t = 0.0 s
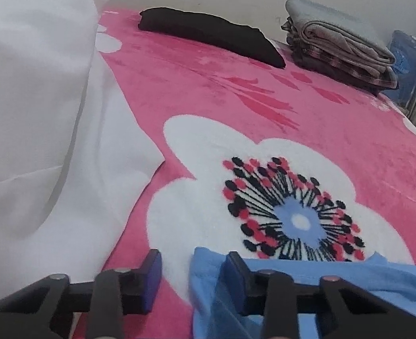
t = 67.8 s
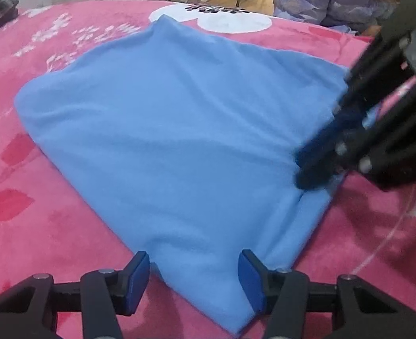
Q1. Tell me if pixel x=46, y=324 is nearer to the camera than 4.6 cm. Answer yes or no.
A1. no

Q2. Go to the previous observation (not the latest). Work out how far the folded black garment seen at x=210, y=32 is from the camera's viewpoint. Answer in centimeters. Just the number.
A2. 53.9

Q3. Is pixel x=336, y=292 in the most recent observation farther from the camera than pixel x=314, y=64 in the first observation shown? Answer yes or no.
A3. no

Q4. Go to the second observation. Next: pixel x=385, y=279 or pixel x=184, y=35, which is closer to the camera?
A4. pixel x=385, y=279

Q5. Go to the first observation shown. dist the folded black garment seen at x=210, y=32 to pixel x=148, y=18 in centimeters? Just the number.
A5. 12.4

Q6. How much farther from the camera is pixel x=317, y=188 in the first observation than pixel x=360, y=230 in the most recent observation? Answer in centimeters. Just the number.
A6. 9.2

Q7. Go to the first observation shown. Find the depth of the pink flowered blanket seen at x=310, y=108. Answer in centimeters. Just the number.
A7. 41.7

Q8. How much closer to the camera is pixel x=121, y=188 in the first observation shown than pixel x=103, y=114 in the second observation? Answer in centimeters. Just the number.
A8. 5.9

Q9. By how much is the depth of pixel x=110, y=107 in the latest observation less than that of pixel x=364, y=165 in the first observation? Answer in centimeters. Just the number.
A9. 8.4

